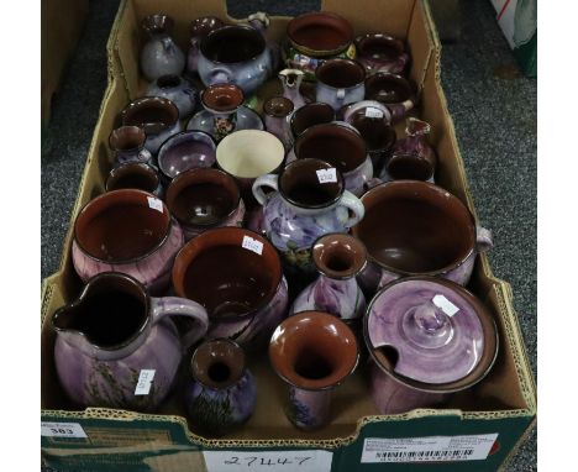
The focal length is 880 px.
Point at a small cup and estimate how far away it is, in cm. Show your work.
Location: (205, 200)
Endpoints: (167, 197), (243, 205)
Apparent size = √((243 - 167)² + (205 - 197)²) = 76 px
Real size ≈ 7.5 cm
Depth = focal length × real size / apparent size = 880 × 7.5 / 76 = 86.8 cm
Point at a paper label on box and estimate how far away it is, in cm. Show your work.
Location: (427, 449)
Endpoints: (362, 452), (493, 444)
Apparent size = √((493 - 362)² + (452 - 444)²) = 131 px
Real size ≈ 10.9 cm
Depth = focal length × real size / apparent size = 880 × 10.9 / 131 = 73.2 cm
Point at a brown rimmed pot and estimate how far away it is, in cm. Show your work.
Location: (418, 234)
Endpoints: (353, 226), (492, 244)
Apparent size = √((492 - 353)² + (244 - 226)²) = 140 px
Real size ≈ 13.4 cm
Depth = focal length × real size / apparent size = 880 × 13.4 / 140 = 84.2 cm
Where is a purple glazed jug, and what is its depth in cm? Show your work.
Location: (122, 342)
Endpoints: (56, 367), (205, 311)
Apparent size = √((205 - 56)² + (367 - 311)²) = 159 px
Real size ≈ 12.8 cm
Depth = focal length × real size / apparent size = 880 × 12.8 / 159 = 70.8 cm
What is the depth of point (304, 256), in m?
0.788
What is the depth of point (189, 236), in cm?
80.7
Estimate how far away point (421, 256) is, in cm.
87.1
